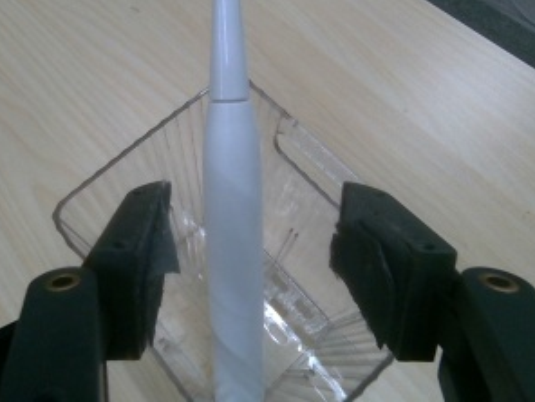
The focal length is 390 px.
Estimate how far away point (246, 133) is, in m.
0.14
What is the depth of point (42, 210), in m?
0.25
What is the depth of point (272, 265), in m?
0.24
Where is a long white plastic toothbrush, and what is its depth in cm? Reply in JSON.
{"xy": [234, 230], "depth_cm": 14.3}
